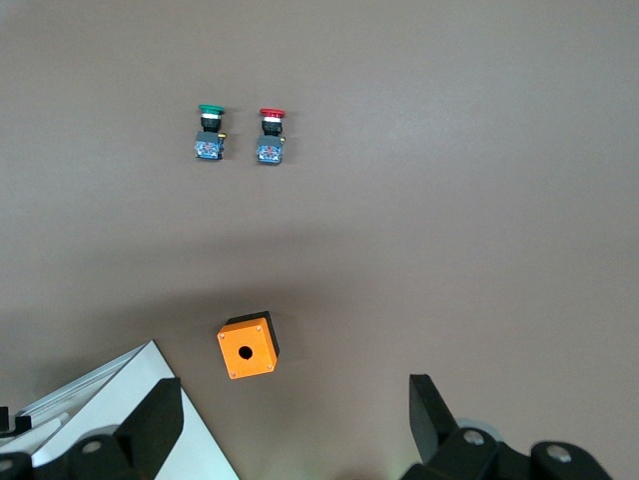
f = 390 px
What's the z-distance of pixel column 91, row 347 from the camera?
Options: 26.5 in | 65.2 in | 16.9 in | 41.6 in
26.5 in
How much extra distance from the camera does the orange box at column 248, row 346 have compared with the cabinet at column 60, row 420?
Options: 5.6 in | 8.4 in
5.6 in
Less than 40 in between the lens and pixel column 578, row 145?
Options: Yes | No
Yes
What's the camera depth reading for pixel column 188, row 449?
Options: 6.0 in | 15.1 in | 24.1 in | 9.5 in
24.1 in
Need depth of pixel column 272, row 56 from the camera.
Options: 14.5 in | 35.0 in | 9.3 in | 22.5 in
22.5 in
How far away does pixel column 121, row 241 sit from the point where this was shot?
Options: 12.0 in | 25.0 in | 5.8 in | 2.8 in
25.0 in
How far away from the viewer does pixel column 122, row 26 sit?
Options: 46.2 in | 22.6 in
22.6 in
